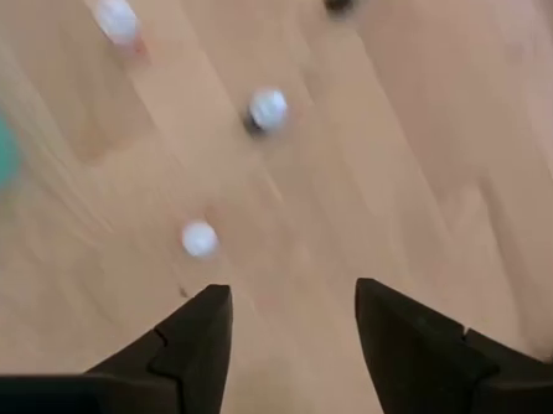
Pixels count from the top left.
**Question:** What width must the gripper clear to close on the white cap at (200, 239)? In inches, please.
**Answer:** 0.8

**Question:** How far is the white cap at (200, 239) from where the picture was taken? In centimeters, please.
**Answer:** 24.0

